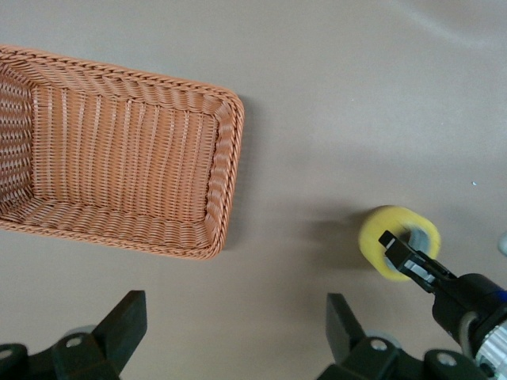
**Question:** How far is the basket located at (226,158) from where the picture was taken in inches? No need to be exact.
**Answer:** 17

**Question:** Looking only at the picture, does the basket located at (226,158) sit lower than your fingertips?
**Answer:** no

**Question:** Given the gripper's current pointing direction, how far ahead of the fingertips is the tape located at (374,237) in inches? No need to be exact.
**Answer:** 12

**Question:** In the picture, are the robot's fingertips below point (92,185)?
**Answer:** yes

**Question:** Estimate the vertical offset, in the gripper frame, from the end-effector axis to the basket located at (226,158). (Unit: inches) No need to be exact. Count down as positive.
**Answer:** -3

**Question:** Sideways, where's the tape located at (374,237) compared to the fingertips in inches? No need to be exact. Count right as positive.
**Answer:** 8

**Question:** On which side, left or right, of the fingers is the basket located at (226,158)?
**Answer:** left

